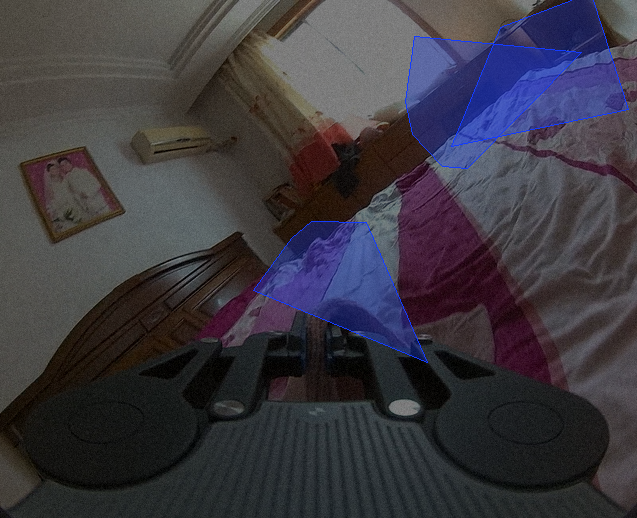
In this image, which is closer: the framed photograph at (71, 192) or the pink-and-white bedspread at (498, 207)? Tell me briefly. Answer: The pink-and-white bedspread is nearer the lens.
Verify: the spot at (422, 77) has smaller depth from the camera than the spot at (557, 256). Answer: no
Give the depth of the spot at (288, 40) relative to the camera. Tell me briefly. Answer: It's roughly 249 cm from the lens.
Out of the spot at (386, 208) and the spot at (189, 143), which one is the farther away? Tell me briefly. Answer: I think the spot at (189, 143).
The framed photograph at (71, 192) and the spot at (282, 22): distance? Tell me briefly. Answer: It comes to 248 cm.
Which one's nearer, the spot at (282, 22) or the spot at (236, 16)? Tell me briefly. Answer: It looks like the spot at (236, 16) is nearer.
